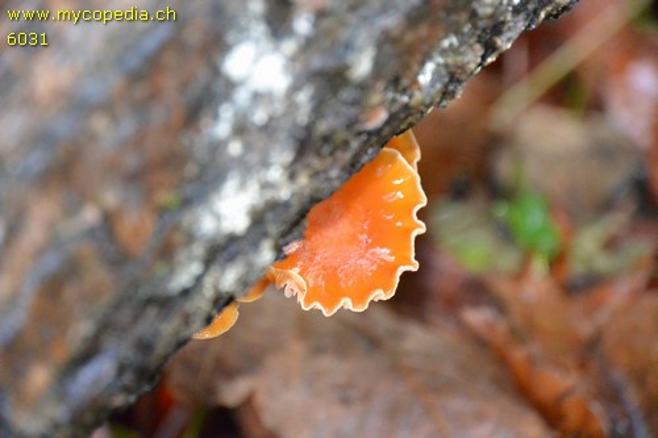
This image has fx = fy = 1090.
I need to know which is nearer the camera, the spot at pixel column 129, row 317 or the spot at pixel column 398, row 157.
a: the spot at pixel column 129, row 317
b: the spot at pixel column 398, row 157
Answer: a
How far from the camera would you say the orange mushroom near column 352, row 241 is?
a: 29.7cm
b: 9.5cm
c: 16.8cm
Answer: c
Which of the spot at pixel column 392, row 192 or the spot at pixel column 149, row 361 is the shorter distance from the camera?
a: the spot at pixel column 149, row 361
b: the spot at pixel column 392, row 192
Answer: a
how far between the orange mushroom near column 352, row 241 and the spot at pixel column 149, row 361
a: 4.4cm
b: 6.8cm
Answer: a
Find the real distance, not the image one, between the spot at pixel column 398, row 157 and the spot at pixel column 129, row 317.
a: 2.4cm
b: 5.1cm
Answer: b
